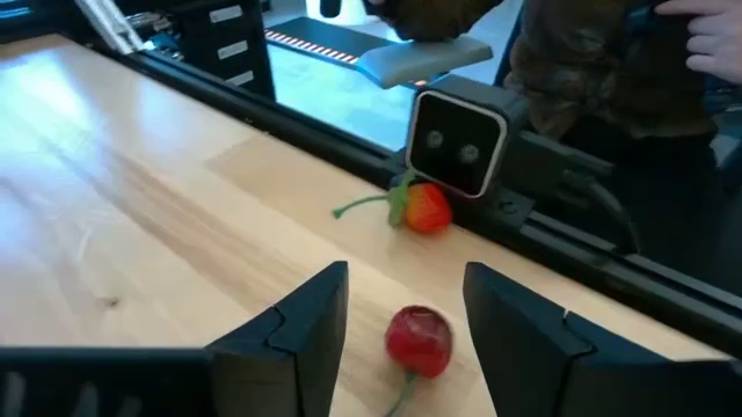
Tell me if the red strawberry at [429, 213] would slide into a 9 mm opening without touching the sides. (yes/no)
No.
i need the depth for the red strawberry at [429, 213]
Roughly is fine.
Approx. 170 mm.
